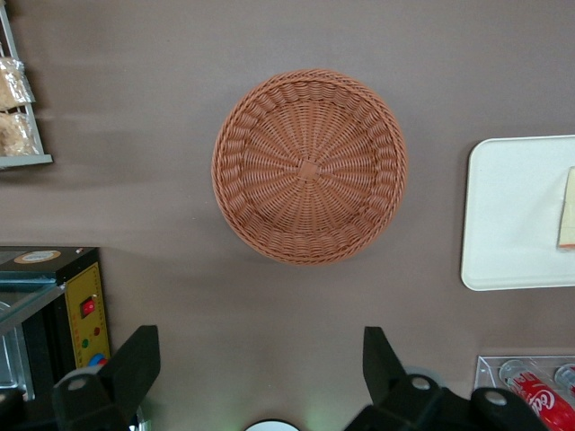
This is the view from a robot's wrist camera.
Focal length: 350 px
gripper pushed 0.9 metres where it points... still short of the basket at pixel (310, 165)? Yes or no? No
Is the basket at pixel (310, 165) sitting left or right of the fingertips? With the gripper as reference, the basket at pixel (310, 165) sits to the right.
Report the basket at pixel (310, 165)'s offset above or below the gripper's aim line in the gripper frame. The gripper's vertical error to the basket at pixel (310, 165), expressed in its own frame, is 0.072 metres up.
